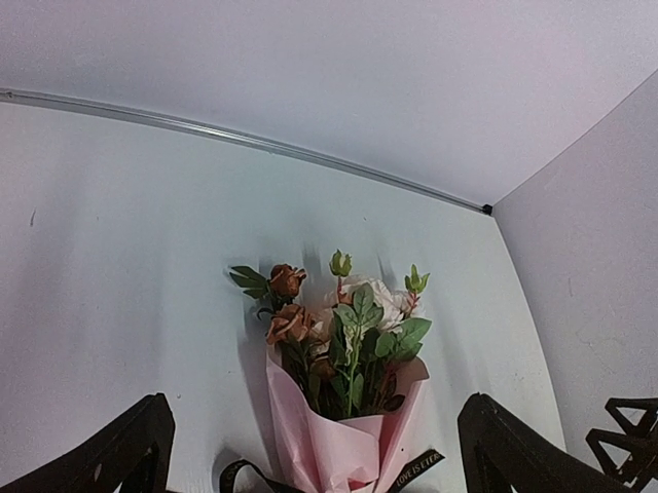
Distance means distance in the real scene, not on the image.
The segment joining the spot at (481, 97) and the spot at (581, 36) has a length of 236 mm.
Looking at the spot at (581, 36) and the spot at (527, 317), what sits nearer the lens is the spot at (581, 36).
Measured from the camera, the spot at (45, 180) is 336 mm away.
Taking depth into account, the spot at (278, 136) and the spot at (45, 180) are 373 mm apart.
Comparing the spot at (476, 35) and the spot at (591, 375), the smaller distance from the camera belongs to the spot at (476, 35).
